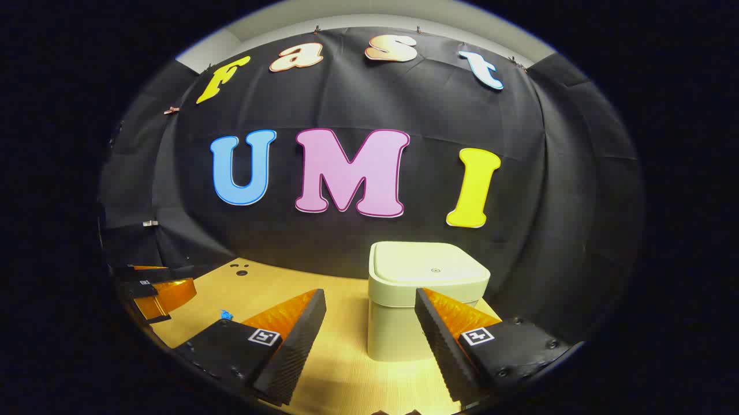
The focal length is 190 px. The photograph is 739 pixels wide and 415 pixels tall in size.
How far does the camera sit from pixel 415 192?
566 mm

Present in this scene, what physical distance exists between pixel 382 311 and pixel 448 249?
0.218 metres

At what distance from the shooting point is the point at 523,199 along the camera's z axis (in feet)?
1.773

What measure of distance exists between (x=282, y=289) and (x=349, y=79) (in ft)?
2.892

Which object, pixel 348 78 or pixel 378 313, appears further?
pixel 348 78

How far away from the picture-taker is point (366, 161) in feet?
1.765

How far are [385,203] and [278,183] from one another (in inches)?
14.38

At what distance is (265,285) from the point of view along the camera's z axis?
597mm

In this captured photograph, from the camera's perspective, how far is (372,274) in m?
0.259

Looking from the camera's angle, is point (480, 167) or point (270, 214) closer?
point (480, 167)

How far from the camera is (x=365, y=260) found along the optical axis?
26.33 inches

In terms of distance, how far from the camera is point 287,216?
60.7 cm

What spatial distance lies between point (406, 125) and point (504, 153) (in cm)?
37.6

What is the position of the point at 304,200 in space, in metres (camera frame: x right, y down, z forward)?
(-0.213, -0.047, 0.582)

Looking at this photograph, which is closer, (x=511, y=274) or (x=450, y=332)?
(x=450, y=332)

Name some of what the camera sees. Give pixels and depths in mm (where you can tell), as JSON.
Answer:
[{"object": "small blue scrap", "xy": [226, 314]}, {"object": "bin", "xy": [399, 327], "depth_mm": 242}]

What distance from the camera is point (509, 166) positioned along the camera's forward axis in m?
0.512

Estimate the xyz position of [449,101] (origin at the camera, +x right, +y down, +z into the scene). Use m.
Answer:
(0.268, -0.426, 0.466)
